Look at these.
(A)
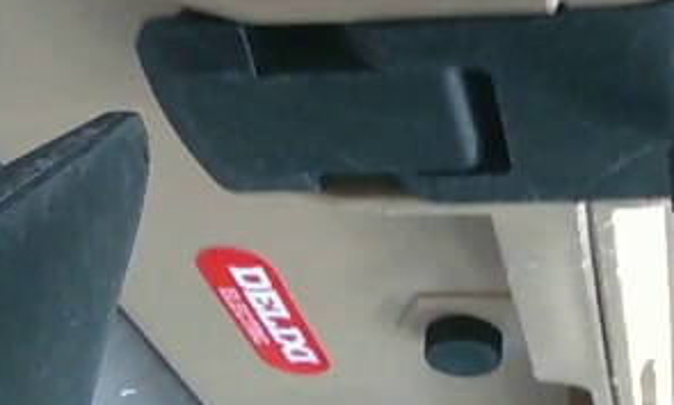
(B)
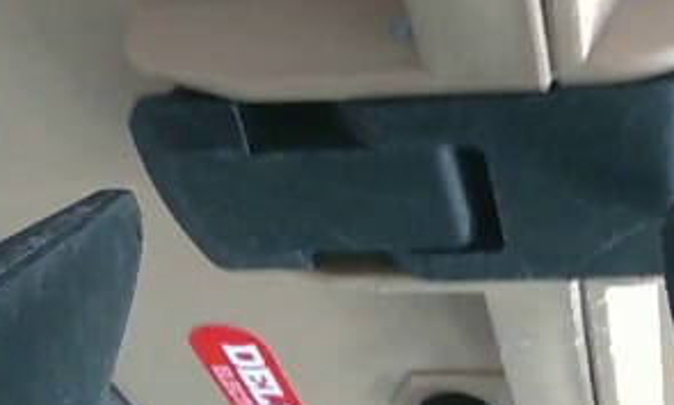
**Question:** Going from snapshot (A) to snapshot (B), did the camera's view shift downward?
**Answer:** no

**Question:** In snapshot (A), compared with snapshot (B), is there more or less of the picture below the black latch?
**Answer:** more

